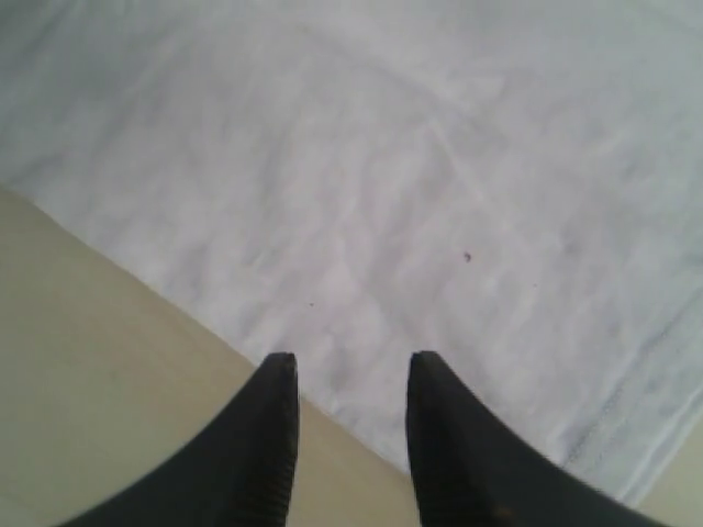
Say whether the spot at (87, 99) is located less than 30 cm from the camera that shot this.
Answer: Yes.
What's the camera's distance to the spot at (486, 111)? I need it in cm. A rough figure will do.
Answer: Its depth is about 20 cm.
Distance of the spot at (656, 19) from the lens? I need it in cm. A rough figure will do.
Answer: Roughly 18 cm from the viewpoint.
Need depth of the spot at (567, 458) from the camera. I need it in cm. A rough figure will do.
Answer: Looks like 21 cm.
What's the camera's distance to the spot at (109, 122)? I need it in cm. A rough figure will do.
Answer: Its depth is about 22 cm.
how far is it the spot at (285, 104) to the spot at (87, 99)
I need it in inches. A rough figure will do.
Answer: Estimated: 3 in.
